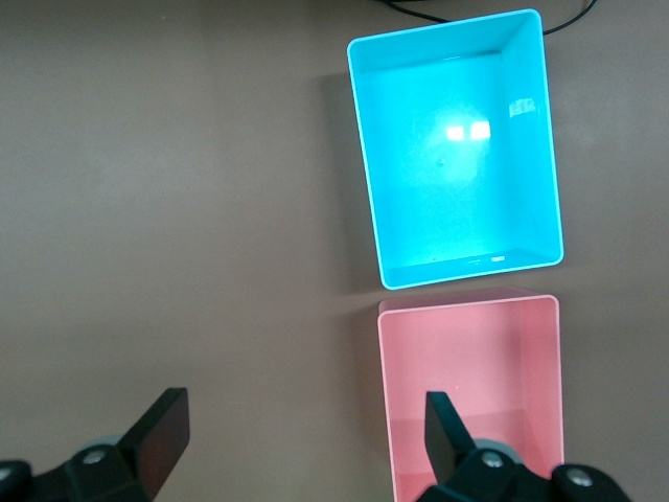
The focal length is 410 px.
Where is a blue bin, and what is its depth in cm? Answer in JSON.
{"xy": [452, 96], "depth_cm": 60.1}
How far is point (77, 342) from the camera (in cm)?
65.4
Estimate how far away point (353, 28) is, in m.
0.59
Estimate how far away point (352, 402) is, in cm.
65.6
